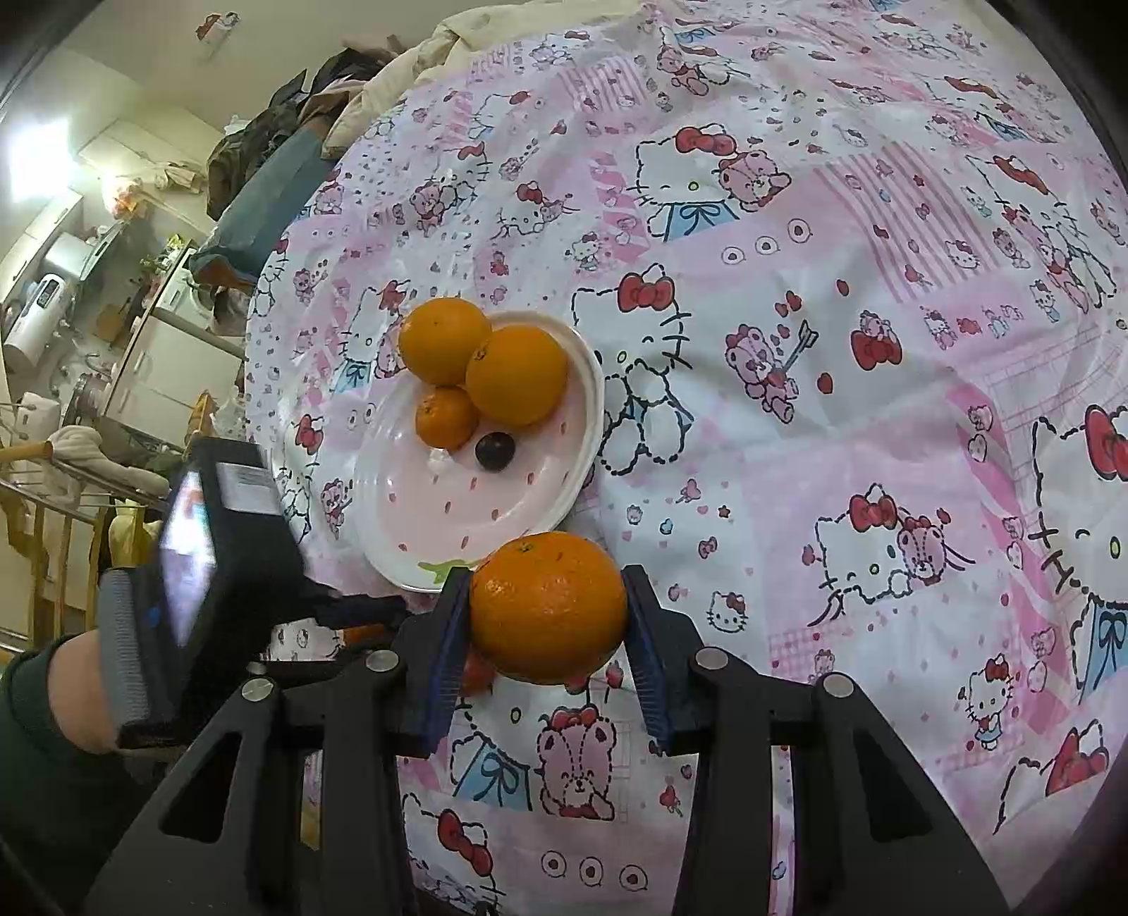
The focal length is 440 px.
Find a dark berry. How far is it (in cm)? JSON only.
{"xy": [495, 449], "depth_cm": 26.9}
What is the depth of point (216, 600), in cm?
8.4
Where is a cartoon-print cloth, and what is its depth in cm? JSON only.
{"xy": [832, 243], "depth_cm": 17.5}
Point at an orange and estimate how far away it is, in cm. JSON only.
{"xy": [546, 596], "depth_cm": 9.8}
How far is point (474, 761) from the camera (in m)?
0.207
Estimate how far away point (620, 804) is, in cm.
15.6
